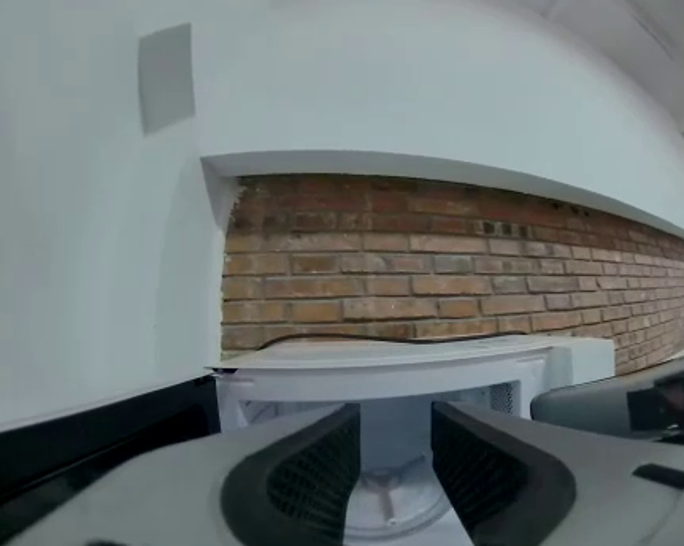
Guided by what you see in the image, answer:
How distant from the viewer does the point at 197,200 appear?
518 millimetres

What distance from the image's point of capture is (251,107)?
50.8cm

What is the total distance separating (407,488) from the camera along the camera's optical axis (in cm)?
26.7

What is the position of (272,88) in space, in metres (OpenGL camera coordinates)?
(-0.187, 0.446, -0.515)

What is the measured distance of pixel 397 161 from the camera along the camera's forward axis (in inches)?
20.90

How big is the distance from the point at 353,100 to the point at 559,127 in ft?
2.16

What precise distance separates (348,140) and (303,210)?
8.42 inches

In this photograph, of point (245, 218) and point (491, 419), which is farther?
point (245, 218)

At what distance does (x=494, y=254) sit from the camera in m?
0.60

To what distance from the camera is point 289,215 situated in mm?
631

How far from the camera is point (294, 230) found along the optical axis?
2.038ft

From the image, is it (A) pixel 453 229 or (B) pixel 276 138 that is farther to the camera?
(A) pixel 453 229

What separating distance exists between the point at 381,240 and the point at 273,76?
0.51 meters

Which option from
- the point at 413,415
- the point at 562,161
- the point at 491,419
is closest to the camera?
the point at 491,419

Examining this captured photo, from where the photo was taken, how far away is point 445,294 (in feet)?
1.89

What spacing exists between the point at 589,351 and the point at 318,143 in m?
0.59

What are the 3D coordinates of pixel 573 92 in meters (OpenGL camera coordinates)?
(0.866, 0.762, -0.550)
